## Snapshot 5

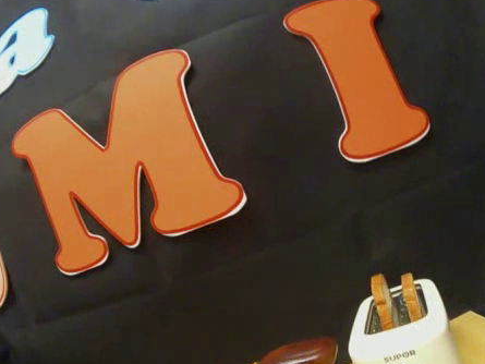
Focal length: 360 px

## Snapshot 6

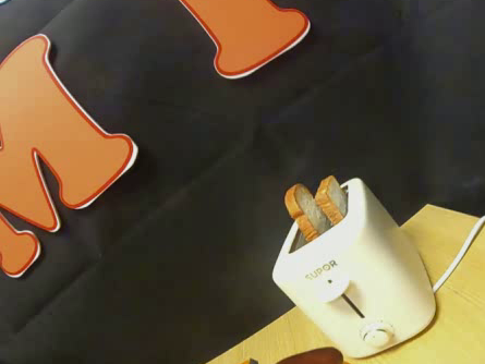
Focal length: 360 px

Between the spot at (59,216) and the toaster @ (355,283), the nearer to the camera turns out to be the toaster @ (355,283).
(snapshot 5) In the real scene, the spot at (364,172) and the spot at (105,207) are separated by 30 centimetres, point to point.
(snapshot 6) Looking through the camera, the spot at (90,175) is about 50 centimetres away.
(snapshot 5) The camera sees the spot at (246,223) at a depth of 37 centimetres.
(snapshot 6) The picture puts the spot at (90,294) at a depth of 54 centimetres.
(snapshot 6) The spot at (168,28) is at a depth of 46 centimetres.
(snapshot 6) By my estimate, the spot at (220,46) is 47 centimetres from the camera.
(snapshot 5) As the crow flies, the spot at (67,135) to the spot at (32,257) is 19 centimetres.
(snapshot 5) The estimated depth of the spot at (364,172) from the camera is 36 centimetres.
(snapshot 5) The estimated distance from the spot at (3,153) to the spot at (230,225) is 35 centimetres.
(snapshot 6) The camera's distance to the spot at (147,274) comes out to 54 centimetres.
